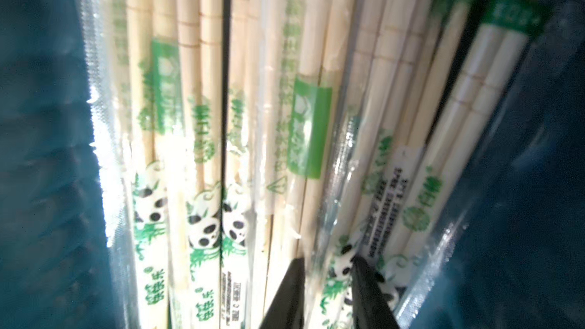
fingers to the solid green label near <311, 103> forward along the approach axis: 10 mm.
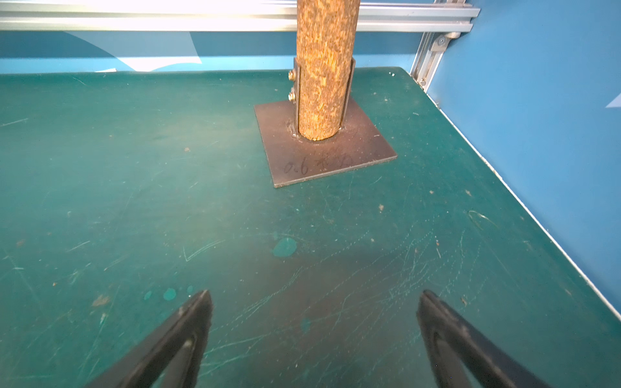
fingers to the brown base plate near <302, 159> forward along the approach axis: 172 mm.
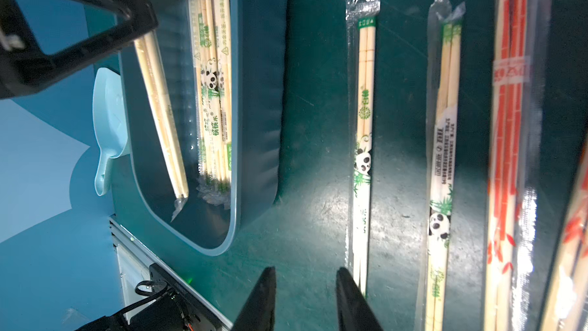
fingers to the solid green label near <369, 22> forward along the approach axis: 104 mm.
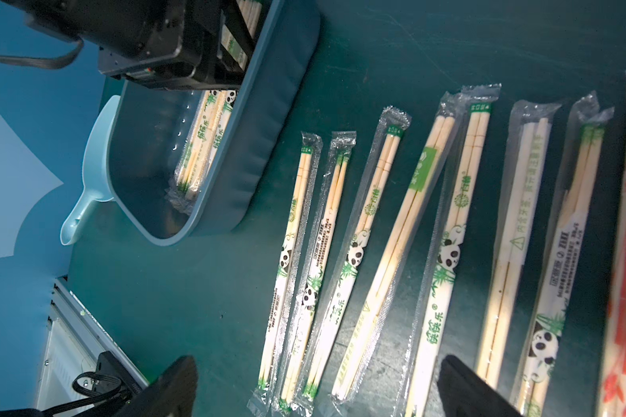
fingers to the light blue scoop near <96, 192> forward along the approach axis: 292 mm.
